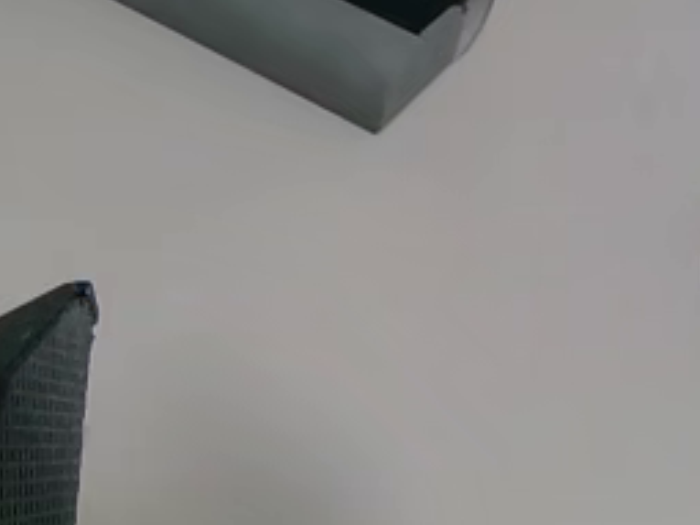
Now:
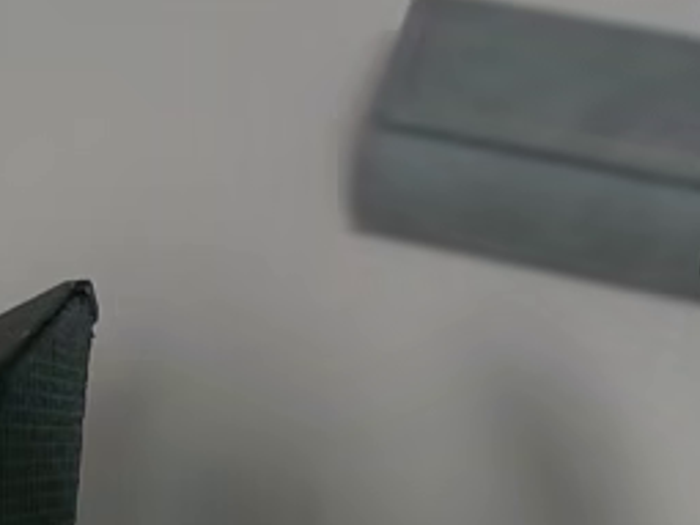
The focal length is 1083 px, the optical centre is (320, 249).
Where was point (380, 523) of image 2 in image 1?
[113, 410]
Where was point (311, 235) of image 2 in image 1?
[22, 224]
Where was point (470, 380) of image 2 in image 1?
[157, 310]
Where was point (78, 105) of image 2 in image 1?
out of view
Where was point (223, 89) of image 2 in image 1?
out of view
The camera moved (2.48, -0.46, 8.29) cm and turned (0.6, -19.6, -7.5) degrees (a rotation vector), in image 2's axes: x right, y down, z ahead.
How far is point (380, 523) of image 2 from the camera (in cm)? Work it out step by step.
Same point in image 1: (113, 410)
Lens distortion: small
Without the rotation = (113, 410) rotated by (-0.6, 19.6, 7.5) degrees = (466, 416)
Disparity in y = 416 − 523 = -107 px
Pixels from centre = 416 − 249 = 167 px
Depth = (focal length × move down − pixels from centre × move ahead) ÷ disparity = (1083 × (-0.46) − 167 × 8.29) ÷ (-107) = (-498.18 − 1384.43) ÷ (-107) = -1882.61 ÷ (-107) = 17.6 cm
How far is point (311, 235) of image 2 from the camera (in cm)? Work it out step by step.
Same point in image 1: (22, 224)
Lens distortion: small
Without the rotation = (22, 224) rotated by (-0.6, 19.6, 7.5) degrees = (404, 223)
Disparity in x = 404 − 311 = 93 px
Pixels from centre = 404 − 320 = 84 px
Depth = (focal length × move right − pixels from centre × move ahead) ÷ disparity = (1083 × 2.48 − 84 × 8.29) ÷ 93 = (2685.84 − 696.36) ÷ 93 = 1989.48 ÷ 93 = 21.4 cm
